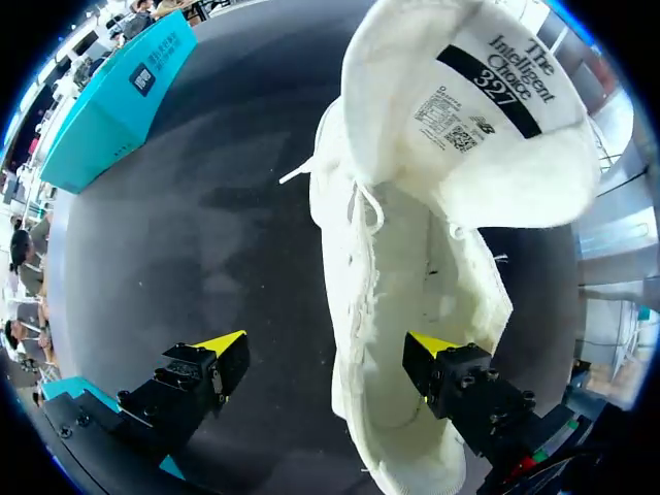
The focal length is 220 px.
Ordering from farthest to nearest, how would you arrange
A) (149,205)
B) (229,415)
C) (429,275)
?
(149,205), (229,415), (429,275)

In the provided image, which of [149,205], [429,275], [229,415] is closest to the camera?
[429,275]

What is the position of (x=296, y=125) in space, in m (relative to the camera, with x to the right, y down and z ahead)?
(-0.034, -0.135, 0.202)

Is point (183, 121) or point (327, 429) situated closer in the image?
point (327, 429)

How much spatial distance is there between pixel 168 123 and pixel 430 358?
393mm

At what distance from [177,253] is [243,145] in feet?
0.435

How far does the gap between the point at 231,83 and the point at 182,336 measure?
0.335m

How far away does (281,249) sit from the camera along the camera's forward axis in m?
0.183

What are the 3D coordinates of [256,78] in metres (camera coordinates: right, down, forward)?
(-0.100, -0.241, 0.219)

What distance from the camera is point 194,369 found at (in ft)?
0.187

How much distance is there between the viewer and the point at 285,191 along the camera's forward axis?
191 mm

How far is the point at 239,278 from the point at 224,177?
105 mm

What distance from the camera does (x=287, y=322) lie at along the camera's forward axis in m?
0.174

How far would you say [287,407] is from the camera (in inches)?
6.38

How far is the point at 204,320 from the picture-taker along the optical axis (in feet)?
0.579

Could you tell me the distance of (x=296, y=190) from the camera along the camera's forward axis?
19.0cm

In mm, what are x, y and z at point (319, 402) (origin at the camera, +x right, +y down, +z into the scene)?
(-8, 134, 162)

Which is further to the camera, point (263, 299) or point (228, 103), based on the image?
point (228, 103)

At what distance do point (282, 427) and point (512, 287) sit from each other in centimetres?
27.4

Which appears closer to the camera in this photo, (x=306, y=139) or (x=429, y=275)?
(x=429, y=275)

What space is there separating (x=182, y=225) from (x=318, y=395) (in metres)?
0.214

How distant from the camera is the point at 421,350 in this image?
8.3 centimetres

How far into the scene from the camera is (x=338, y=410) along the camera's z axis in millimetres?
157
